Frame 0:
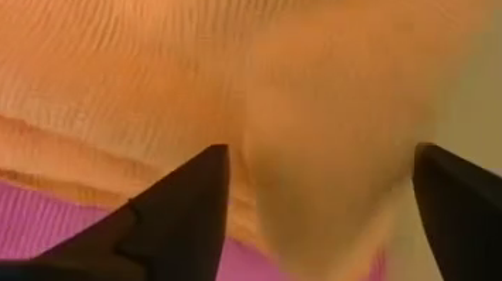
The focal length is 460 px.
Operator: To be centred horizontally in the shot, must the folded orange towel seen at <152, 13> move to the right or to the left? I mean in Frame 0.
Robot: Right.
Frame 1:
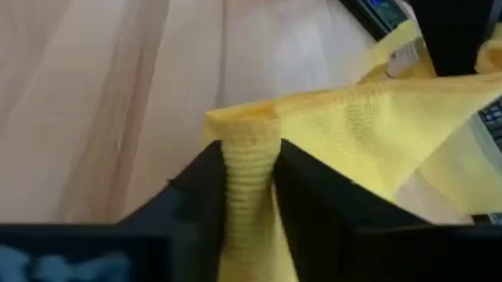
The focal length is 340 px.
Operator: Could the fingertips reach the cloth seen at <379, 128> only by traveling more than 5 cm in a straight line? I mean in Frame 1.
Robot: Yes.
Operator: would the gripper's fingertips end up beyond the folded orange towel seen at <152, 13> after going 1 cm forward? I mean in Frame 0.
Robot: No.
